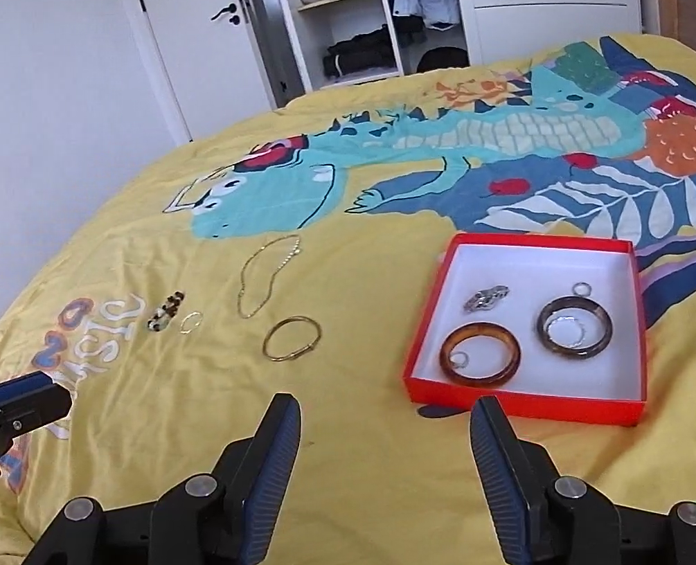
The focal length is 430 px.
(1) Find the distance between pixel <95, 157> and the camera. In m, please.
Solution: 1.898 m.
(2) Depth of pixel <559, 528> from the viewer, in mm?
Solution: 66 mm.
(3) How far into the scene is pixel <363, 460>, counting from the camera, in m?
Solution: 0.330 m.
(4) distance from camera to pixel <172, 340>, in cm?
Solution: 53.8 cm.
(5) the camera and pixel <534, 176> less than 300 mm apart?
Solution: Nope.
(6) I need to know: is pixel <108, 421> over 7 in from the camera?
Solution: Yep.
